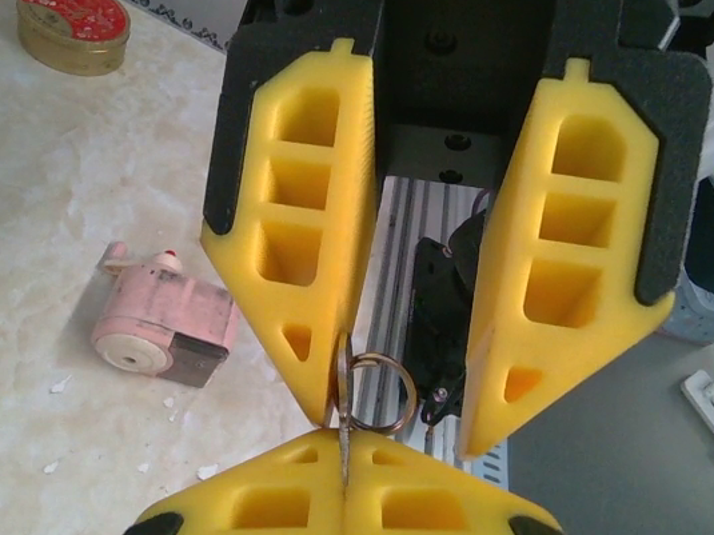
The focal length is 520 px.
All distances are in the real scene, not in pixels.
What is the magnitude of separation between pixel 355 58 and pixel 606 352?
0.215ft

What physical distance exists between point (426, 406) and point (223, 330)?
20.8 cm

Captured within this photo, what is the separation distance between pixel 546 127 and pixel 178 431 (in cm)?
35.0

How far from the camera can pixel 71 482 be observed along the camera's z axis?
0.320m

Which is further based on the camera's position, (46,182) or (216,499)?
(46,182)

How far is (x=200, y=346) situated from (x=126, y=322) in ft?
0.165

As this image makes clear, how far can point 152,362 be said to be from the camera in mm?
350

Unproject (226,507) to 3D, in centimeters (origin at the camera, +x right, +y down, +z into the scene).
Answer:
(-1.7, 3.0, 6.6)

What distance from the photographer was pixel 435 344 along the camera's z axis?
0.504 meters

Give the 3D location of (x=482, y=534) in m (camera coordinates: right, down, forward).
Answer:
(0.015, 0.031, 0.061)

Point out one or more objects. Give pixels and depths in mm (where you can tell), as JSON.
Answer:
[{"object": "silvery key", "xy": [344, 396]}, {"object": "small pink boxy block", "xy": [163, 330], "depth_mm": 339}]

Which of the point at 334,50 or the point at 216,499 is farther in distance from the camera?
the point at 334,50

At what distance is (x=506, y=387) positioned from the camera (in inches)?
3.44

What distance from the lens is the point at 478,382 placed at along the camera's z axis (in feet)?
0.290

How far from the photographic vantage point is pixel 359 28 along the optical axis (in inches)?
3.79

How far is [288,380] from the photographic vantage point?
3.63 inches

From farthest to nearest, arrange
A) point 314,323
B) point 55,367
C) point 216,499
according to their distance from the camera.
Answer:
1. point 55,367
2. point 314,323
3. point 216,499

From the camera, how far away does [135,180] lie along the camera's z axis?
1.530 ft
